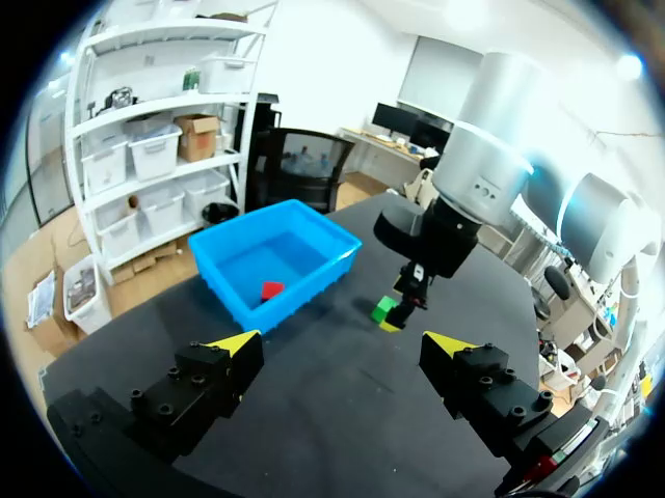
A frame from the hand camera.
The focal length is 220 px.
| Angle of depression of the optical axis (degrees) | 37° |
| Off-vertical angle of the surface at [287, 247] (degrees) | 89° |
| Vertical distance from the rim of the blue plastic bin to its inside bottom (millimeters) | 69mm |
